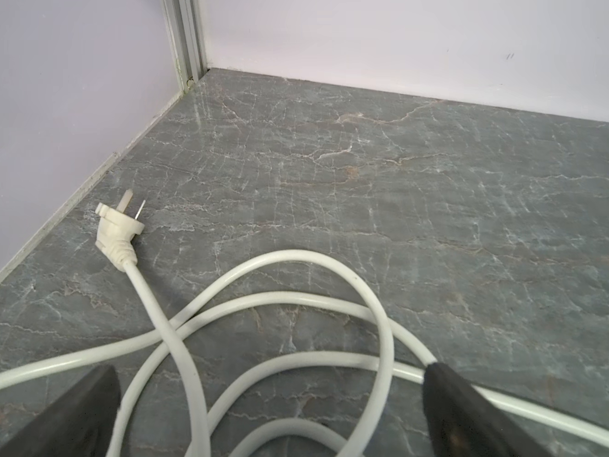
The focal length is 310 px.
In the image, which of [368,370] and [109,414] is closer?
[109,414]

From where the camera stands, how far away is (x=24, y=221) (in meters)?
0.245

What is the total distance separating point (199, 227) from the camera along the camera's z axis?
0.242m

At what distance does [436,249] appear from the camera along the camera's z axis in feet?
0.805

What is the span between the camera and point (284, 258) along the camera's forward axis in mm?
212

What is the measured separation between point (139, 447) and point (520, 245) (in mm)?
277

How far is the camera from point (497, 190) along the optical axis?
29.0 centimetres

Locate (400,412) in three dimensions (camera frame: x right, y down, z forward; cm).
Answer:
(4.9, 9.0, 17.7)

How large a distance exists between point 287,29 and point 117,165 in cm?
26.7

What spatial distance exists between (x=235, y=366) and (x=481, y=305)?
0.528 feet

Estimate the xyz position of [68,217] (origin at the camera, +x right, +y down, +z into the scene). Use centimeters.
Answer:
(-20.3, -0.8, 24.0)

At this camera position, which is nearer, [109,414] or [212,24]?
[109,414]

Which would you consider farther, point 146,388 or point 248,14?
point 248,14

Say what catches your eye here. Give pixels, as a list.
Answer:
- loose white cord plug (119, 227)

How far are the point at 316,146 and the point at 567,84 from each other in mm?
287

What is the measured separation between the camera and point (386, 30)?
0.369 m

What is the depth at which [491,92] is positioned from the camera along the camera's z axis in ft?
1.271

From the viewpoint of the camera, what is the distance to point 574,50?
0.352 metres
